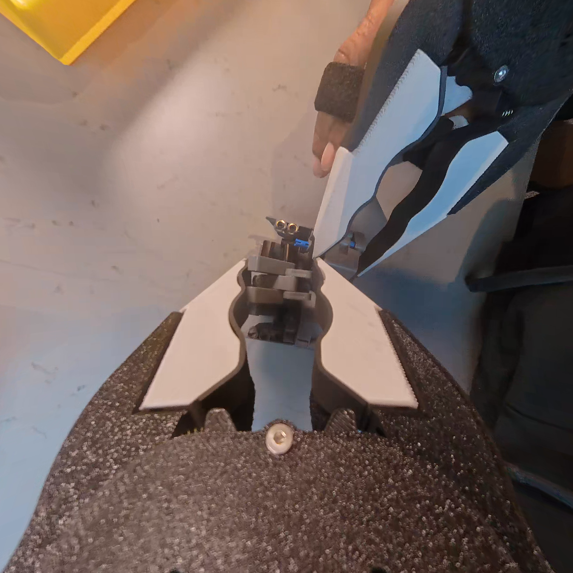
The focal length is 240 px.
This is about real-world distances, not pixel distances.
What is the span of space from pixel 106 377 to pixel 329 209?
0.619ft

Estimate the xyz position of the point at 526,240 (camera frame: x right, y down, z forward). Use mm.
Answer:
(221, -42, 222)

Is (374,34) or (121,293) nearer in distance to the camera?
(374,34)

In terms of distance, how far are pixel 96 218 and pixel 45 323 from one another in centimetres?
7.9

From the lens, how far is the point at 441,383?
0.224 ft

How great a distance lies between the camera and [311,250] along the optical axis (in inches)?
5.92

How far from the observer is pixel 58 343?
165 mm

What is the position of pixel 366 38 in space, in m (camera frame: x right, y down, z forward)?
(0.038, -0.116, 0.112)

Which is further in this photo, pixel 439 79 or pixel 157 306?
pixel 157 306

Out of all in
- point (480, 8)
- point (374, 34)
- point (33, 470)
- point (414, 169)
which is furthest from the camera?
point (414, 169)

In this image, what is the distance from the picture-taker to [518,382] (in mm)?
170

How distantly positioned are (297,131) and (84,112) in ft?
0.503

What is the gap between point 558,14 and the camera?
0.088m

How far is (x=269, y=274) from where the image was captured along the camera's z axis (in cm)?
13.1

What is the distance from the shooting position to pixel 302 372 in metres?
0.197

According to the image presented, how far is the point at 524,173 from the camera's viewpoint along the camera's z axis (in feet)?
0.778

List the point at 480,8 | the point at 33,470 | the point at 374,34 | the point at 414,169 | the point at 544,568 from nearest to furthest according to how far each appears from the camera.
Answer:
the point at 544,568
the point at 480,8
the point at 374,34
the point at 33,470
the point at 414,169

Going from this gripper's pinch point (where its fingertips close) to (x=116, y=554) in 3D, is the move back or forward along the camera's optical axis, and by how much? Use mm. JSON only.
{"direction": "back", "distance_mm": 115}

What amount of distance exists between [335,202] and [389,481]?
0.378 ft

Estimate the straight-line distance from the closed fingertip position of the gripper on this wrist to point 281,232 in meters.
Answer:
0.024

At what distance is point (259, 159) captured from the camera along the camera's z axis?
0.191 m

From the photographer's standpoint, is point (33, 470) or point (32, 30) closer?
point (32, 30)

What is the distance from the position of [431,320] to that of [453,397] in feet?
0.582

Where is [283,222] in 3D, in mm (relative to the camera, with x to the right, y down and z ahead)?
(-2, -43, 160)

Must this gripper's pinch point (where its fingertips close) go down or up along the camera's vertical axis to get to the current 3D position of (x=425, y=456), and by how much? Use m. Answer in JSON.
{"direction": "down", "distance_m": 0.052}

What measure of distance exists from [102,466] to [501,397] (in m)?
0.259

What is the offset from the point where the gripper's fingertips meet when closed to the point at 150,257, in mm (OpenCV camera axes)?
(-100, -7, 24)
